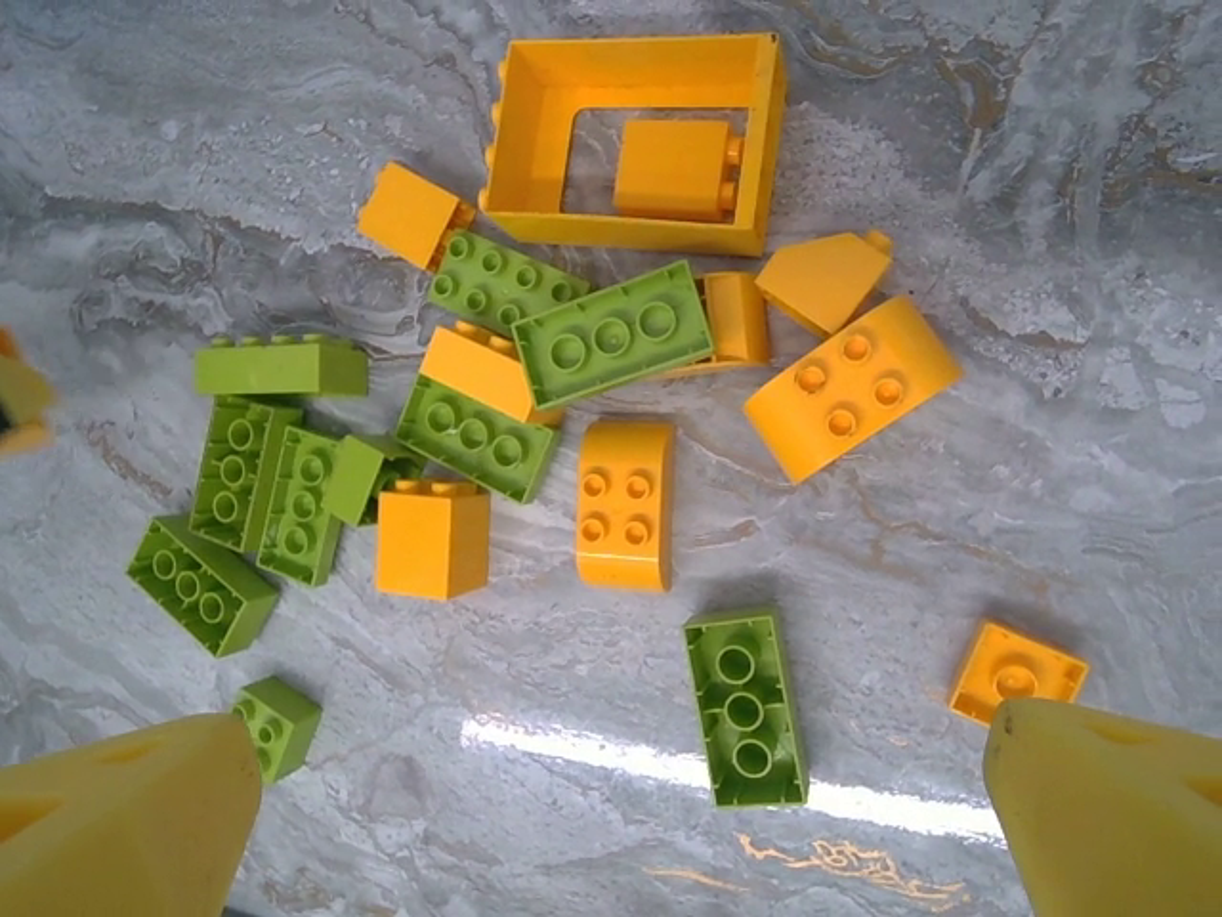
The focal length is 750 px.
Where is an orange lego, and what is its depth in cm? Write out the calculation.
Pixel: (884, 363)
Opposite edges: (767, 443), (932, 332)
Size in the image = sqrt((932 - 767)**2 + (443 - 332)**2) = 199 px
Physical size ~ 5.9 cm
Distance from the camera = focal length * physical size / size in the image = 750 * 5.9 / 199 = 22.2 cm
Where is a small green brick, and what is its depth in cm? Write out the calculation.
Pixel: (281, 717)
Opposite edges: (263, 678), (300, 764)
Size in the image = sqrt((300 - 263)**2 + (764 - 678)**2) = 94 px
Physical size ~ 4.1 cm
Distance from the camera = focal length * physical size / size in the image = 750 * 4.1 / 94 = 32.7 cm
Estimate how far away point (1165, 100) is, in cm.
23.0
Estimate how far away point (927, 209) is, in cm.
25.2
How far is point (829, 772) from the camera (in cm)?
26.4
